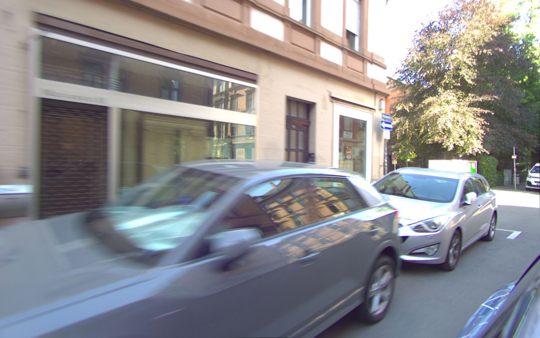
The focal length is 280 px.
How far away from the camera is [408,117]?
943 inches

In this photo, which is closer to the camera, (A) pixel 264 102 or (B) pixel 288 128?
(A) pixel 264 102

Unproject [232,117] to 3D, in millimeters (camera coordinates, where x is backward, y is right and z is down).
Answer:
(-6033, -726, -1009)

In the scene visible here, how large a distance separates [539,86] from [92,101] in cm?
3461

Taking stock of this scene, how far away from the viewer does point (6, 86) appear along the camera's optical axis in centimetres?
375

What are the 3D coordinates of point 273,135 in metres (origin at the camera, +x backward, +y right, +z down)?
(-6.80, 0.17, -0.72)

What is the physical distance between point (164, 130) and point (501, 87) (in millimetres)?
25671

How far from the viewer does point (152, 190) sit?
2.18m

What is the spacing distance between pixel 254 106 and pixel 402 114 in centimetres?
2332

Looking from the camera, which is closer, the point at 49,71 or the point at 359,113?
the point at 49,71

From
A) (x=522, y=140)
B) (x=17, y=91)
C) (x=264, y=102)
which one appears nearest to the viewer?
(x=17, y=91)

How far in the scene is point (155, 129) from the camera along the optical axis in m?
5.40

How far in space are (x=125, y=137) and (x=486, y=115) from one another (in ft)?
81.7

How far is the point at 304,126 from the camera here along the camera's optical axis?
7.92 m

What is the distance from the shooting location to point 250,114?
634cm

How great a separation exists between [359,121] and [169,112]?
6.96m

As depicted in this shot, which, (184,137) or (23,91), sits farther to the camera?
(184,137)

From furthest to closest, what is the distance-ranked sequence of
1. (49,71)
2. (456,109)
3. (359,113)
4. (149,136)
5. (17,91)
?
(456,109) → (359,113) → (149,136) → (49,71) → (17,91)

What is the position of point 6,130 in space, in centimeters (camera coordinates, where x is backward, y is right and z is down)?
(-376, -350, -45)

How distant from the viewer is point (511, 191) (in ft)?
57.7

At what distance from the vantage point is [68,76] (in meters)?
4.28

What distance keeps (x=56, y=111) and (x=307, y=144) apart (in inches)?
226

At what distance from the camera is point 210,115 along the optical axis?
18.6 feet
